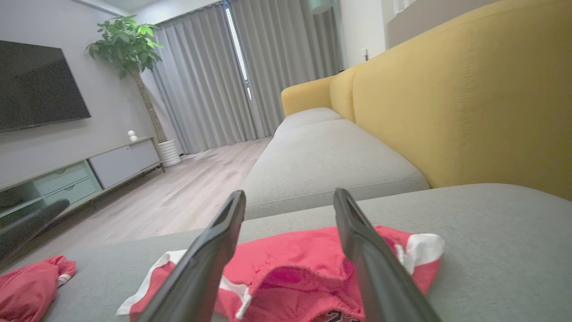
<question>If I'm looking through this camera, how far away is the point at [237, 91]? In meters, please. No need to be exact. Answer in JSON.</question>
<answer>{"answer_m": 3.52}</answer>
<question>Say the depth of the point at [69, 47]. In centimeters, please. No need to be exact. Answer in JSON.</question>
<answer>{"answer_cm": 224}</answer>
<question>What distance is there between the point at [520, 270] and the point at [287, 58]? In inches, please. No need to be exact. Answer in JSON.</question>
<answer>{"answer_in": 143}</answer>
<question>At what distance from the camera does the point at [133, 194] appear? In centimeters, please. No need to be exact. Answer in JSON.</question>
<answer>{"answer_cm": 228}</answer>
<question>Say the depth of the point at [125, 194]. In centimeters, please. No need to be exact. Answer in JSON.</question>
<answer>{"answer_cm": 236}</answer>
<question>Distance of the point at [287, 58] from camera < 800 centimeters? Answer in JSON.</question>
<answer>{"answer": true}</answer>
